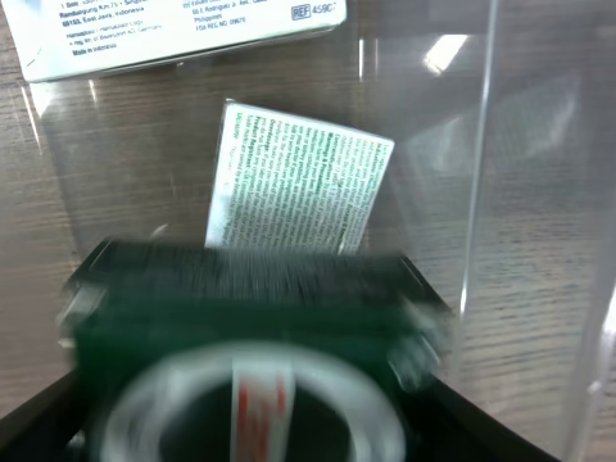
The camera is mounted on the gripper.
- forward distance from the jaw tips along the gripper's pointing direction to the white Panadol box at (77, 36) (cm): 3.6
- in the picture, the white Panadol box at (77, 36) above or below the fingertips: above
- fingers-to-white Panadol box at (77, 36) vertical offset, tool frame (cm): up by 7.1
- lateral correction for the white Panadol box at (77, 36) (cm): left by 4.0
